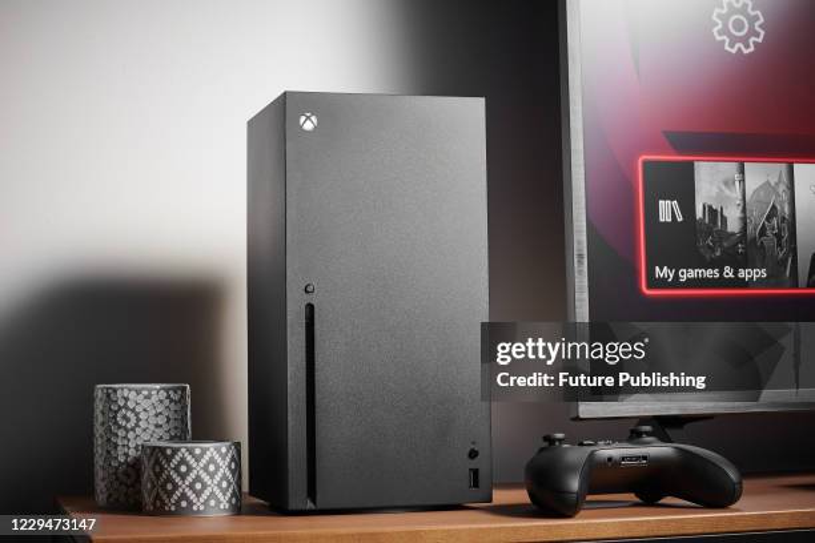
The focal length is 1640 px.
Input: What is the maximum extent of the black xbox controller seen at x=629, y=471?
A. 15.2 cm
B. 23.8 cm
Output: A
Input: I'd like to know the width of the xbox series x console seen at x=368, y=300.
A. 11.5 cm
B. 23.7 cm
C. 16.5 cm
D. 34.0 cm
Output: C
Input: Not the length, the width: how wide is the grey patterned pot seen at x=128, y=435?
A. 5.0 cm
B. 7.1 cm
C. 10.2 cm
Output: B
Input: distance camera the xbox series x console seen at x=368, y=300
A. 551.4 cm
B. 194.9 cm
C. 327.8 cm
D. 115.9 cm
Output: D
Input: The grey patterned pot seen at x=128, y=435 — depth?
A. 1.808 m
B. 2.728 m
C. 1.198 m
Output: C
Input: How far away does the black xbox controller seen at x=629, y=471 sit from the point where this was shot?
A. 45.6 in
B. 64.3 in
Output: A
